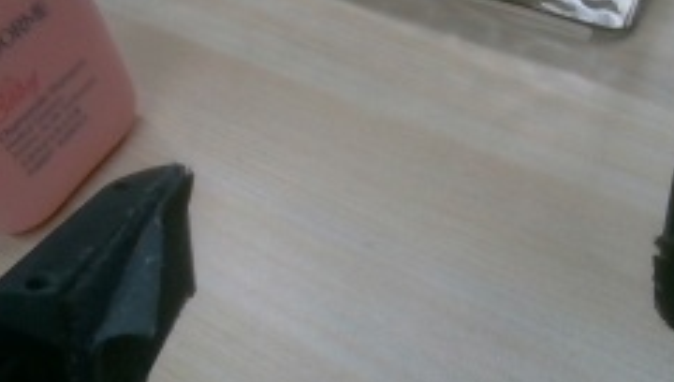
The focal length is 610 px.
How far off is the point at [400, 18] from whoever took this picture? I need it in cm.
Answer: 23.9
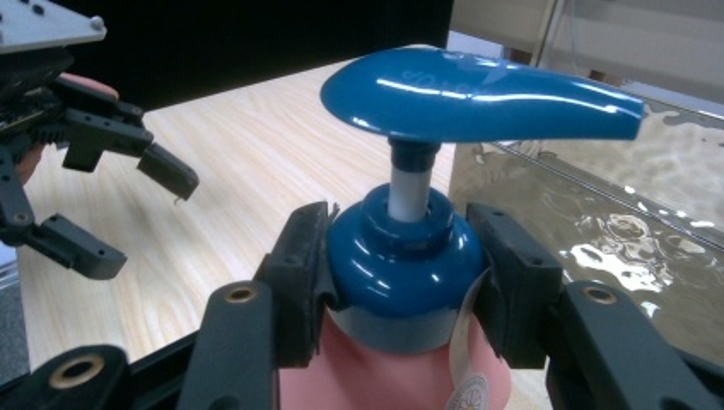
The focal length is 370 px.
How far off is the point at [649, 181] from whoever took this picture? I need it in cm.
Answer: 30.2
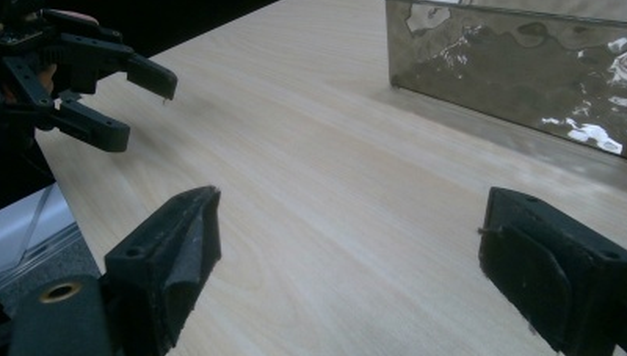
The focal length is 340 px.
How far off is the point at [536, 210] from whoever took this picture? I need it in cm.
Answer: 7.7
